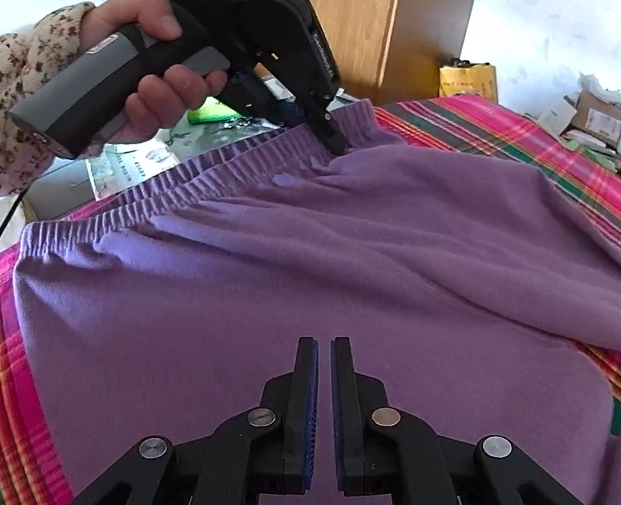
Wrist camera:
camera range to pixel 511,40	102.5cm
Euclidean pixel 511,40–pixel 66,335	152.6cm
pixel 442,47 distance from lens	110.4cm
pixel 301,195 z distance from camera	23.7cm
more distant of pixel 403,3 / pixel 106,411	pixel 403,3
